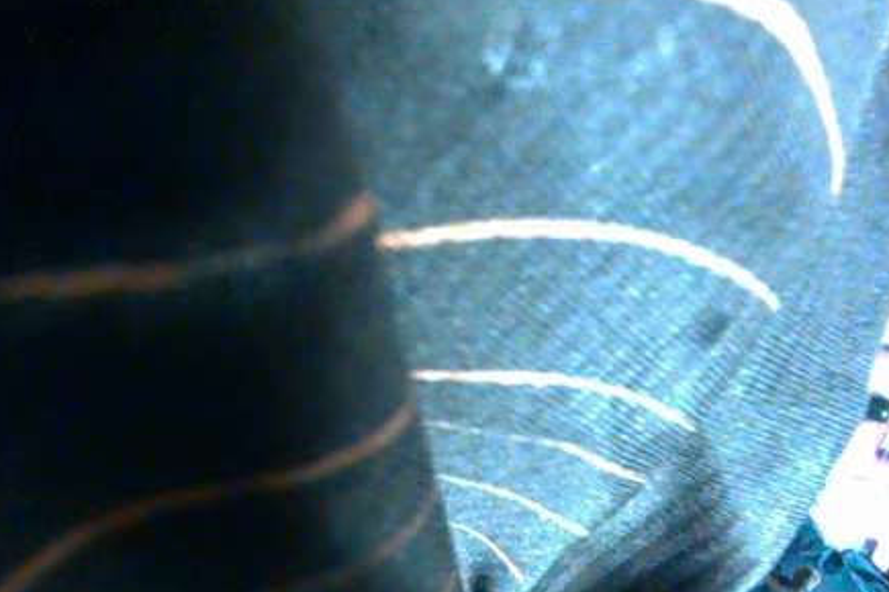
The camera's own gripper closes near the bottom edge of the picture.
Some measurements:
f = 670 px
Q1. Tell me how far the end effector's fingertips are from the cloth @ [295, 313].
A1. 5.0 cm.

